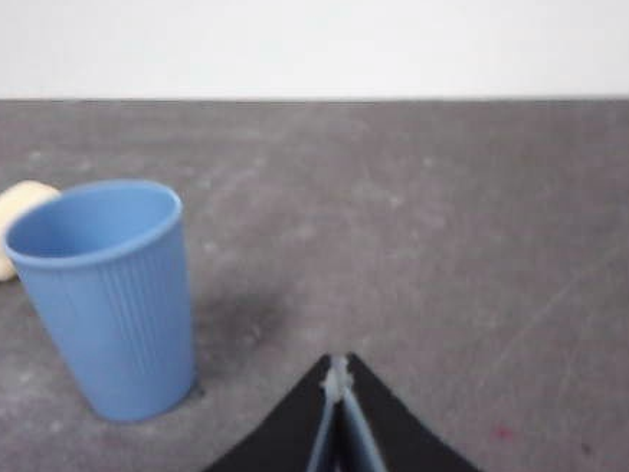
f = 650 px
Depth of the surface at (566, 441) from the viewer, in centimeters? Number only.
29.7
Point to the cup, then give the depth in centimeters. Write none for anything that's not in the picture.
(110, 295), 26.6cm
